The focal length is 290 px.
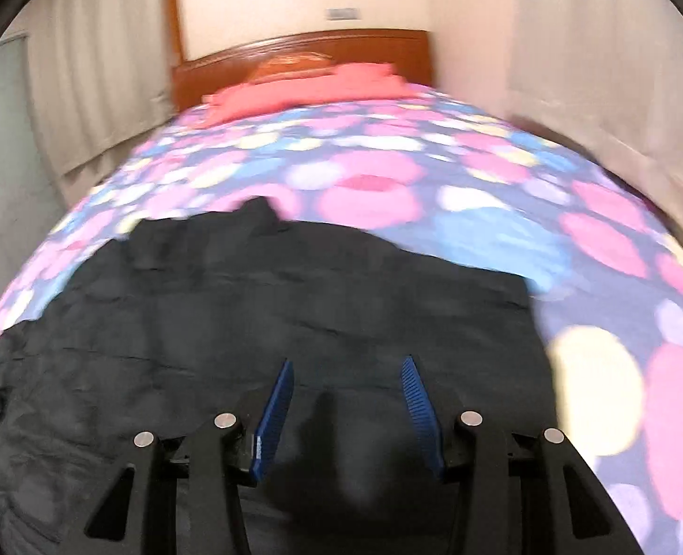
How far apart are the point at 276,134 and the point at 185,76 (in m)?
1.196

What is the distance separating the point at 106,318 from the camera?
20.7 centimetres

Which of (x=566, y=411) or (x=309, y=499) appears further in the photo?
(x=566, y=411)

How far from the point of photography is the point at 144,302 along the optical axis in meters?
0.220

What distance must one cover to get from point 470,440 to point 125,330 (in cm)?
26.4

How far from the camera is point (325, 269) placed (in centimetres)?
22.7

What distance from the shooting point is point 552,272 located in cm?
22.3

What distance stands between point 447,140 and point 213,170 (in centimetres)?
48.0

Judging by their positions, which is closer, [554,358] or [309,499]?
[309,499]

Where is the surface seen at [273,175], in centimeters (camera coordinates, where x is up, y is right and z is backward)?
(16.5, -11.0, -43.7)

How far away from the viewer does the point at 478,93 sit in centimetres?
88.6

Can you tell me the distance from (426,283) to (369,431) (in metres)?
0.114

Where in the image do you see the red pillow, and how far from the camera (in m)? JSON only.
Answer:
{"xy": [308, 90], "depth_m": 0.975}

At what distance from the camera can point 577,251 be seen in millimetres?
240

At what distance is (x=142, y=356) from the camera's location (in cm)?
18.3

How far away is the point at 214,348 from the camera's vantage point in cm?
18.7

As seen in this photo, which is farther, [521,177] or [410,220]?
[521,177]

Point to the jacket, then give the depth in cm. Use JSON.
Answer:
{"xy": [299, 317], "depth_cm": 19.8}

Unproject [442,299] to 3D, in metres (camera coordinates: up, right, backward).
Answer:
(-0.015, 0.070, -0.192)
